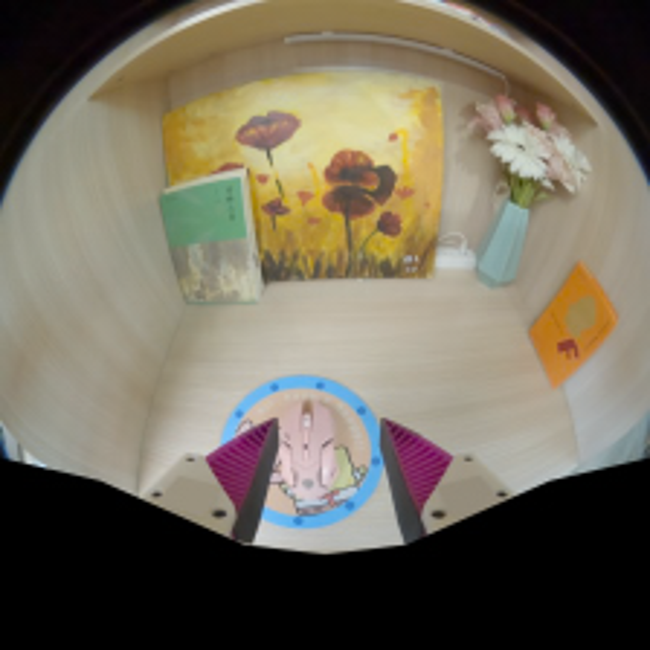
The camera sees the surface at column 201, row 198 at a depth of 348mm.
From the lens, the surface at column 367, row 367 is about 370mm away.
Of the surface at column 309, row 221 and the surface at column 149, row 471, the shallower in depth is the surface at column 149, row 471.
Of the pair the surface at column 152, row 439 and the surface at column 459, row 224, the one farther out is the surface at column 459, row 224.
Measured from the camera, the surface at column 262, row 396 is 348mm away.
